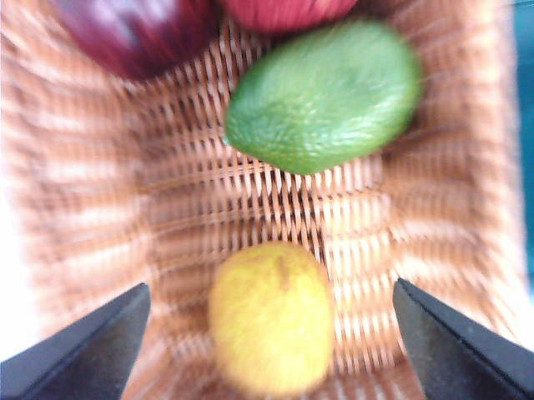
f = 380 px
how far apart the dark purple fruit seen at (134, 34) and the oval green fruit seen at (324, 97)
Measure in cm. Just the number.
7.8
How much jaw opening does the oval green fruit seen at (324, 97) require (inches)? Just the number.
2.1
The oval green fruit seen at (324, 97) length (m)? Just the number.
0.084
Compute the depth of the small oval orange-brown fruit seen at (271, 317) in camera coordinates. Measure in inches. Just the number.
6.1
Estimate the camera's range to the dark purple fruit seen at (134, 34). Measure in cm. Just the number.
14.9
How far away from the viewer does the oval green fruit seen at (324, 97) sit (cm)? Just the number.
14.5
